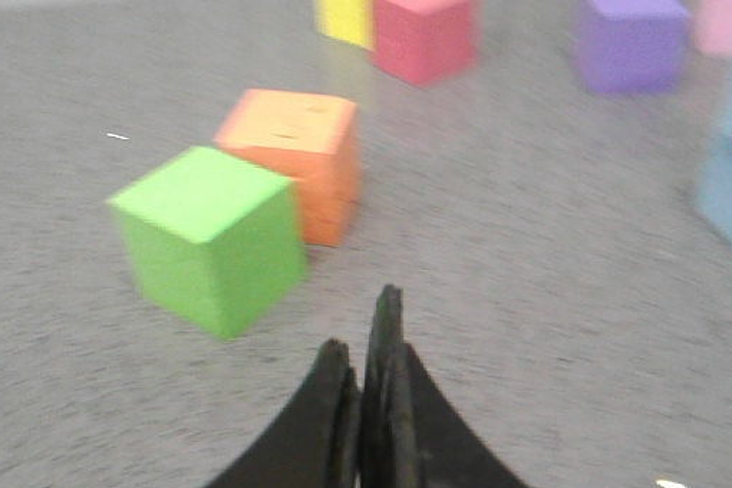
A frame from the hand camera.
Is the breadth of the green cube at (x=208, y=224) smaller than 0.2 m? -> yes
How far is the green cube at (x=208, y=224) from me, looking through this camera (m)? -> It's roughly 0.311 m from the lens.
